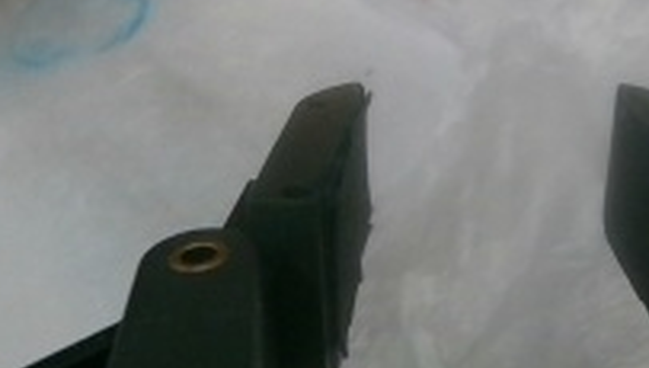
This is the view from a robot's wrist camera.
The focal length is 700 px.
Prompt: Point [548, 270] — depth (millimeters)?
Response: About 157 mm from the camera.

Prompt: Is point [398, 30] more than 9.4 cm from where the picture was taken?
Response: yes

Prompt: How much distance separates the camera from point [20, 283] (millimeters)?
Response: Approximately 190 mm.

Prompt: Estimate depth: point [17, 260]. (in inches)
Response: It's roughly 8 in from the lens.

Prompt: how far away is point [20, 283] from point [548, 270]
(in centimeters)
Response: Estimated: 13 cm.

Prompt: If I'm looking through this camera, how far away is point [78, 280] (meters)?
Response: Maybe 0.19 m.

